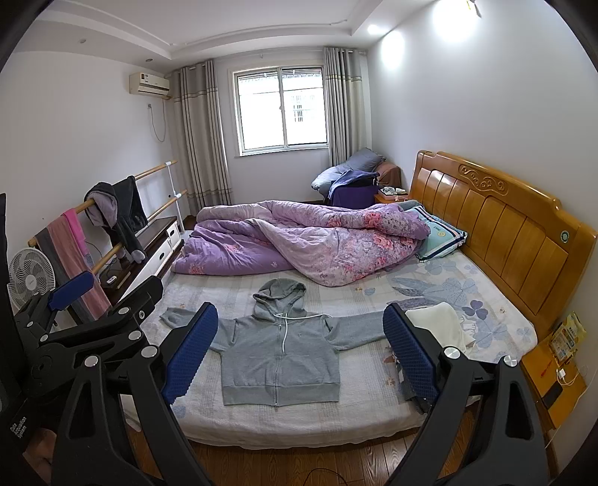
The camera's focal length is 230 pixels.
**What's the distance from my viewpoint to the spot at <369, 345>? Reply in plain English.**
The spot at <369, 345> sits 83.6 cm from the camera.

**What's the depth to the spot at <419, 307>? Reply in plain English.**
The camera sees the spot at <419, 307> at a depth of 98.9 cm.

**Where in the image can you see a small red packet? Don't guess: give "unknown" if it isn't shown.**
unknown

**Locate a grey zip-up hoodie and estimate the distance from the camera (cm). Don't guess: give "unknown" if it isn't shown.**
<278, 359>, 82.5 cm

